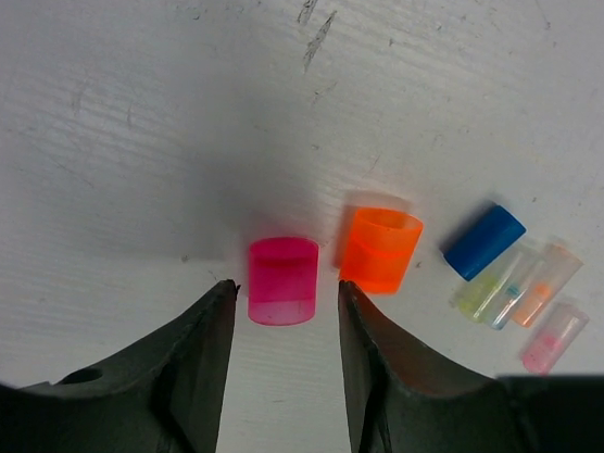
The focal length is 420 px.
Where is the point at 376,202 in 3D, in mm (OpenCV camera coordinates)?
(29, -9, 161)

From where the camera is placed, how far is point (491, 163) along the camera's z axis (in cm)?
16.0

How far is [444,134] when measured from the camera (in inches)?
5.98

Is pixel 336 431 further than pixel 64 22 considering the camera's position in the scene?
Yes

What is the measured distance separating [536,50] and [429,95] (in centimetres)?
4.0

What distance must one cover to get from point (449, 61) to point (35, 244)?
15.7 centimetres

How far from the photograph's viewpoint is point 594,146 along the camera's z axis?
16.2cm

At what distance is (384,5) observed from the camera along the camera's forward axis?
129 millimetres

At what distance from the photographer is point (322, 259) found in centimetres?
17.0

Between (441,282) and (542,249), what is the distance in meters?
0.05

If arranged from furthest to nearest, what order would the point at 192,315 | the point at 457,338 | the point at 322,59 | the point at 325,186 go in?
the point at 457,338
the point at 325,186
the point at 322,59
the point at 192,315

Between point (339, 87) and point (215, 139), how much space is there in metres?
0.04

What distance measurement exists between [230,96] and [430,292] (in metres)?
0.12

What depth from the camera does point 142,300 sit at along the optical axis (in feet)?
0.55

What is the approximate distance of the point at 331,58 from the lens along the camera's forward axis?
134mm

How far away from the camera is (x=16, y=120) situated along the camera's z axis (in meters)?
0.13

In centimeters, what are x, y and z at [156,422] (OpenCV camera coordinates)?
(-2.3, 3.1, 6.9)

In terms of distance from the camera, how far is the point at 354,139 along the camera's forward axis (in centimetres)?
14.8

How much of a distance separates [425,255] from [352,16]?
9.7cm

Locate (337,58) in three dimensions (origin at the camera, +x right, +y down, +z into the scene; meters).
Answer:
(0.011, -0.054, 0.135)

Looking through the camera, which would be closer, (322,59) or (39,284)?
(322,59)

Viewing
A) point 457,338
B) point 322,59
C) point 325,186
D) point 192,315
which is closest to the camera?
point 192,315
